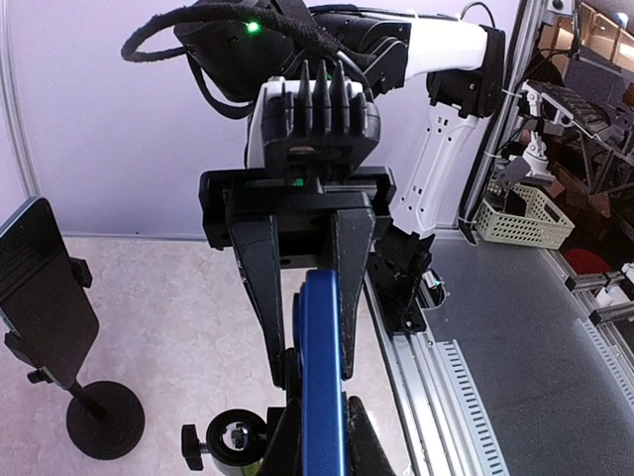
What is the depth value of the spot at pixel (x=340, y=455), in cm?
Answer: 5.8cm
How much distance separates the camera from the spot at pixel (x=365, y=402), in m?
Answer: 0.442m
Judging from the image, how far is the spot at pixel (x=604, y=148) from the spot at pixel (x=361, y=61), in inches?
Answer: 150.7in
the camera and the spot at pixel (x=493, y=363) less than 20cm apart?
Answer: no
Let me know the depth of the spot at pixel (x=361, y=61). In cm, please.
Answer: 20.9cm
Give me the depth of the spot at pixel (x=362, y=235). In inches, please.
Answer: 6.4in
